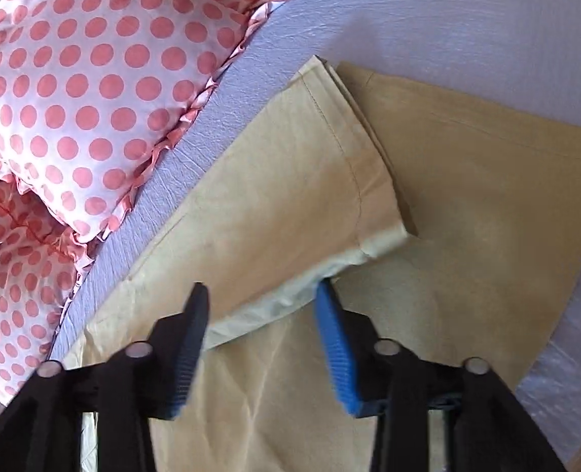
The point at (32, 60) has a depth from the camera of twenty-three centimetres.
Measured from the camera, the closer of the point at (355, 96) and the point at (359, 31) is the point at (355, 96).
From the camera's viewpoint, the farther of the point at (58, 244) and the point at (272, 439) is the point at (58, 244).
In this image, the depth of the point at (233, 454) is roughly fourteen centimetres.
The estimated depth of the point at (471, 224) from the camera is eleven centimetres.
The distance separating the point at (233, 454) and the point at (355, 96) is roughly twenty-two centimetres.
